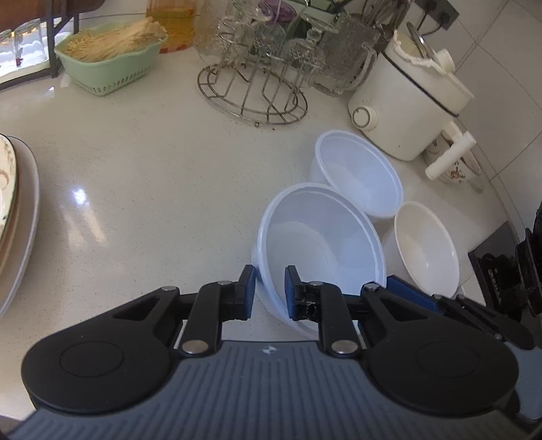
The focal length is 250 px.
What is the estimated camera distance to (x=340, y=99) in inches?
17.44

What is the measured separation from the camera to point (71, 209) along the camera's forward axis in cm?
17.3

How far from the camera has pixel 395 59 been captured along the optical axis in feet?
0.968

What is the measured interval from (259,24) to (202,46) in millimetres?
159

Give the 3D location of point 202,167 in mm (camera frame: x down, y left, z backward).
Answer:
(-46, 68, -245)

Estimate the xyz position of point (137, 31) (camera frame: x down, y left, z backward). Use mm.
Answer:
(-208, 153, -204)

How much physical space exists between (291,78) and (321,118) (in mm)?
85

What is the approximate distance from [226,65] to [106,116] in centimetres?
20.9

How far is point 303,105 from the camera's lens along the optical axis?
372mm

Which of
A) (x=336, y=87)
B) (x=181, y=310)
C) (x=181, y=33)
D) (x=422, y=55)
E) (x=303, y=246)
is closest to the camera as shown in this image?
(x=181, y=310)

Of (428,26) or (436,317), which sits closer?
(436,317)

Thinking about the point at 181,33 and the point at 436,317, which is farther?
the point at 181,33

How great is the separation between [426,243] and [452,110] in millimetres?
213

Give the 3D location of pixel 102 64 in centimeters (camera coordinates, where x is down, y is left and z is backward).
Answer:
(-16.1, 18.3, -19.4)

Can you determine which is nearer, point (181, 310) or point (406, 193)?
point (181, 310)

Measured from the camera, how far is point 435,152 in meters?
0.407

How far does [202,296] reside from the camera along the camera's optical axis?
0.089m

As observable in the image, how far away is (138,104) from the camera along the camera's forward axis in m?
0.261

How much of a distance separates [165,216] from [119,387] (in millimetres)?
179

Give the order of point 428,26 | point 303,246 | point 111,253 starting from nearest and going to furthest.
1. point 111,253
2. point 303,246
3. point 428,26

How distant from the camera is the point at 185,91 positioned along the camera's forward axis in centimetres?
30.0

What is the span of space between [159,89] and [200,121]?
0.087 m

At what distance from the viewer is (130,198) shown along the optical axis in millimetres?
200
